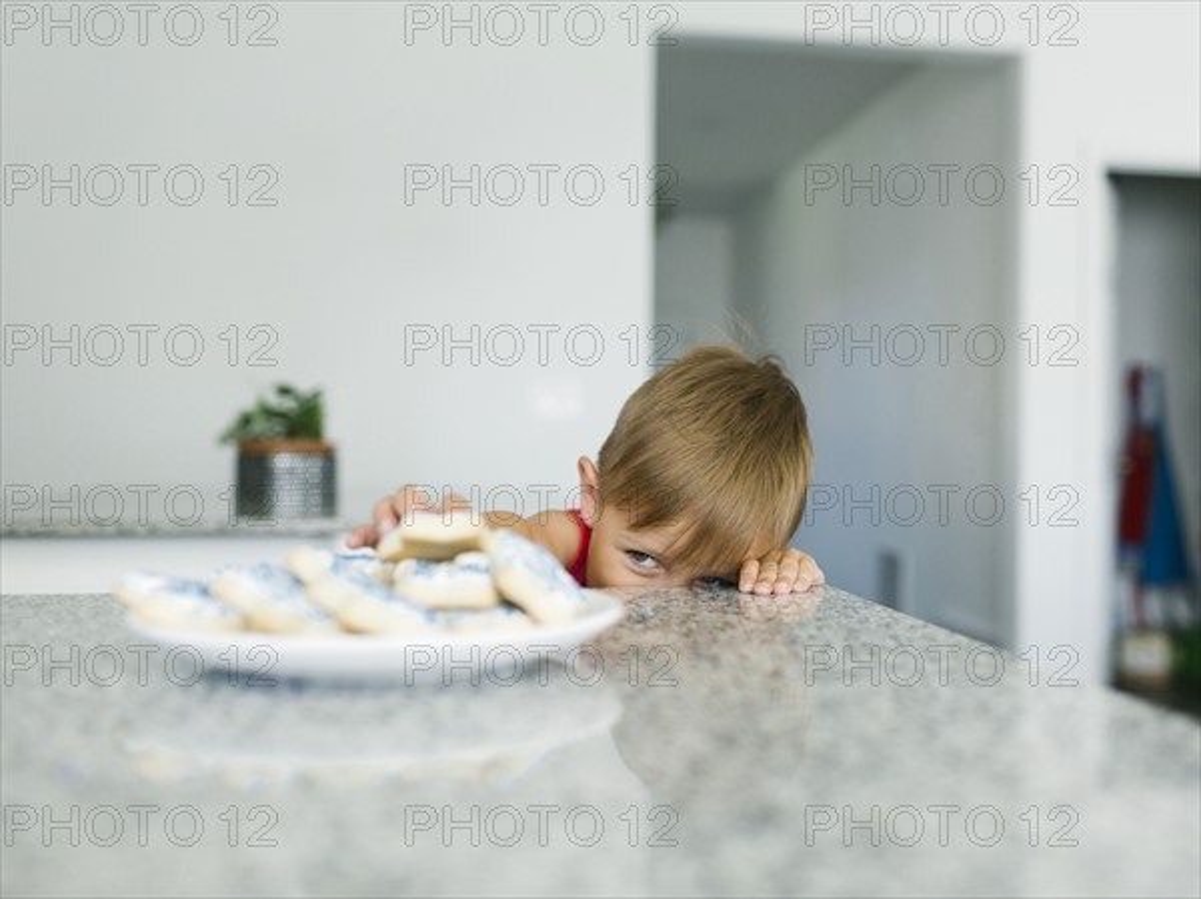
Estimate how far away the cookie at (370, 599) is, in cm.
54.1
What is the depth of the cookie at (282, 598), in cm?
54.4
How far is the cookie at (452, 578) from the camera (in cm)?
57.0
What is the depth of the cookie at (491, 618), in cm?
56.1
